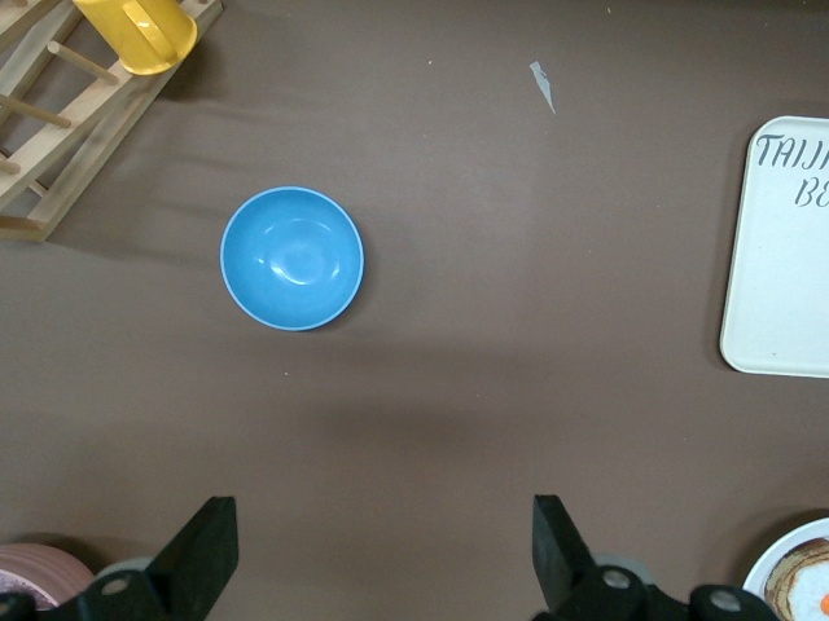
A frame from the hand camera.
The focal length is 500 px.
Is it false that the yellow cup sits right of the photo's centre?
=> yes
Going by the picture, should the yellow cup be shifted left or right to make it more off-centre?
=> left
